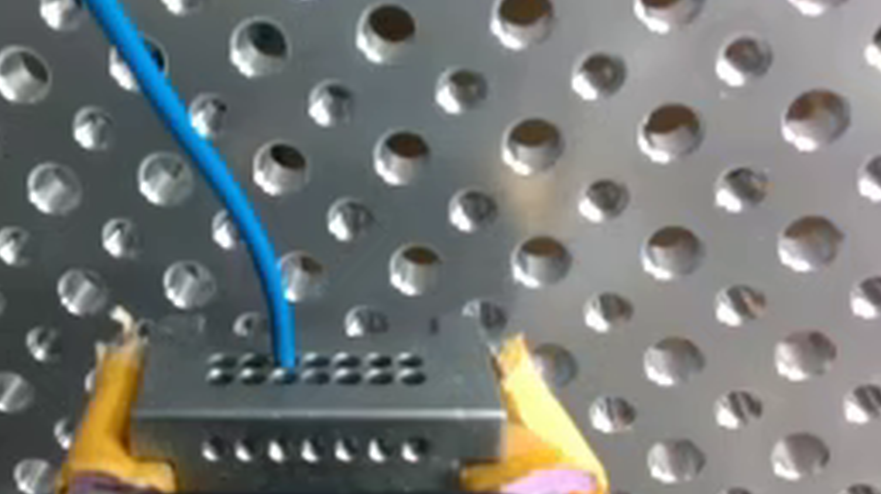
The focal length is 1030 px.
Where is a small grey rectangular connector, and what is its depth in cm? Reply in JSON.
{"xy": [368, 423], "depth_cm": 11.2}
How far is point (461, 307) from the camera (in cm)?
17.4
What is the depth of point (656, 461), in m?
0.183
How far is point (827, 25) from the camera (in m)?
0.146
